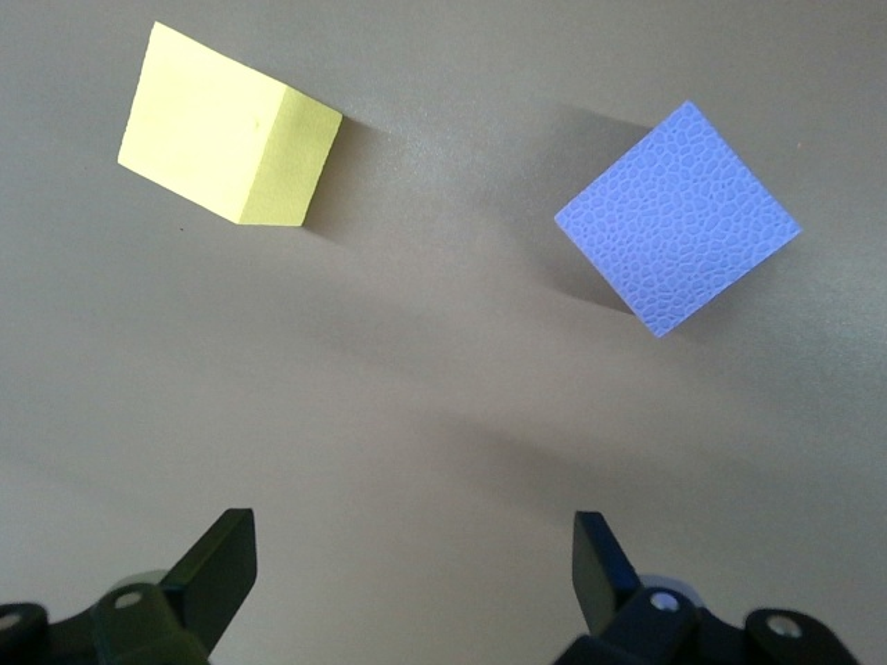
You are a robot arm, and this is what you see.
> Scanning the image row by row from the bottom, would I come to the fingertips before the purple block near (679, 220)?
Yes.
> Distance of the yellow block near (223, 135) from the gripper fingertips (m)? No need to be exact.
About 0.17 m from the yellow block near (223, 135).
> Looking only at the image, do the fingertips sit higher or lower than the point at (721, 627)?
The fingertips are higher in the image.
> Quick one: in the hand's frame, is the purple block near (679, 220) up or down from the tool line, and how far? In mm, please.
The gripper should go 101 mm up.
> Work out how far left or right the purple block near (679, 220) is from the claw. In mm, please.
Roughly 92 mm to the right.
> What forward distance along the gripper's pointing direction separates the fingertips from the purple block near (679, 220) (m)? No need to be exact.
0.03 m from the fingertips.
